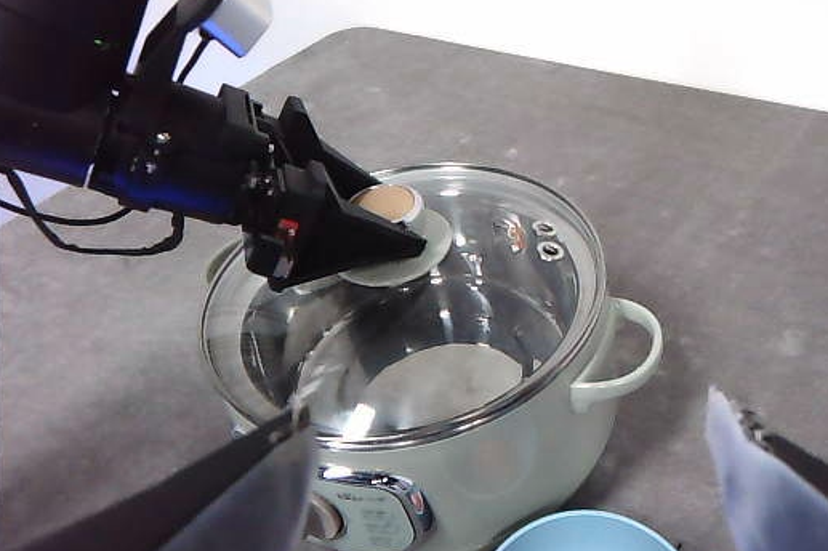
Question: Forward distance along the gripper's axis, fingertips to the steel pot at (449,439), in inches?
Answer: about 7.4 inches

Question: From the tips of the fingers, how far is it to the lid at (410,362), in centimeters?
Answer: about 42.4 centimeters

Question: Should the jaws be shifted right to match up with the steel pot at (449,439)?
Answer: nope

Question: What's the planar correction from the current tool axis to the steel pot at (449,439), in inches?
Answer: left 1.3 inches, down 5.0 inches

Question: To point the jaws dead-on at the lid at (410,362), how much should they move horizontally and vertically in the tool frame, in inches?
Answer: left 3.1 inches, down 7.2 inches

